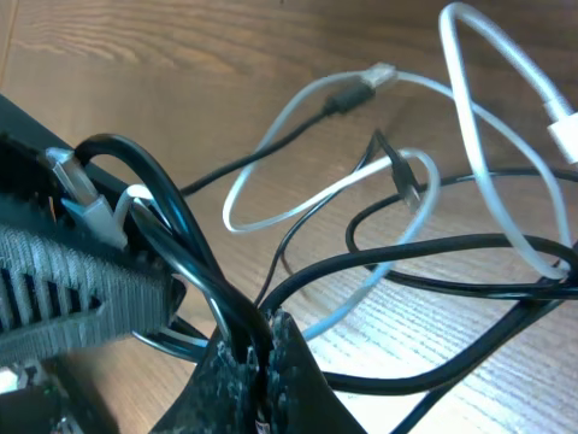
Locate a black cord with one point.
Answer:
(192, 235)

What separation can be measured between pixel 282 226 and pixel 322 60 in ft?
0.40

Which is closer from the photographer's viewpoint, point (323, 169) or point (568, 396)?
point (568, 396)

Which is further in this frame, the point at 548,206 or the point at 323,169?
the point at 323,169

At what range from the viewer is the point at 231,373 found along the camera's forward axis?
0.224ft

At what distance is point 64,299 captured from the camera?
3.08 inches

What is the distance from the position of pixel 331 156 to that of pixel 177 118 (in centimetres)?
17.9

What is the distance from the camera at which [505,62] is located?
0.21 metres

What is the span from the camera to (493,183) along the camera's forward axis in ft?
0.69

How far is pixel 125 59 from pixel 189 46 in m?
0.12

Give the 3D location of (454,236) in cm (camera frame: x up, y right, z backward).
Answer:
(-1.0, 8.5, -21.3)

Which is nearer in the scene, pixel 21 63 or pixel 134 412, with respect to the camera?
pixel 134 412

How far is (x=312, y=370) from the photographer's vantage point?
6.8 centimetres

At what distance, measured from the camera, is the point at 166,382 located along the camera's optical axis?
0.35 meters

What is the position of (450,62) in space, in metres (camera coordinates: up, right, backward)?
(0.085, 0.088, -0.222)

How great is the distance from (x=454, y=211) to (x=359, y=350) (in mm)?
99

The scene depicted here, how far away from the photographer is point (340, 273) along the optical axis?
0.845 feet

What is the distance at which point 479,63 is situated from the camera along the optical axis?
22.0 centimetres
